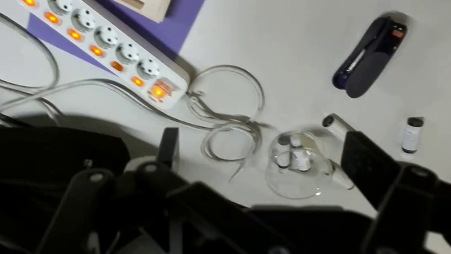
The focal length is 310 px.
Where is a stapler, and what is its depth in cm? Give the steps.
Position in the image: (371, 56)
Opposite edges: (345, 90), (402, 12)
Span in the image = sqrt((402 - 345)^2 + (90 - 12)^2) = 97 px
Actual span: about 14.7 cm
Depth = focal length * actual span / span in the image = 310 * 14.7 / 97 = 47.0 cm
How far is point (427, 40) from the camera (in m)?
0.488
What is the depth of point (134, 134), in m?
0.631
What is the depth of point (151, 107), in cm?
59.4
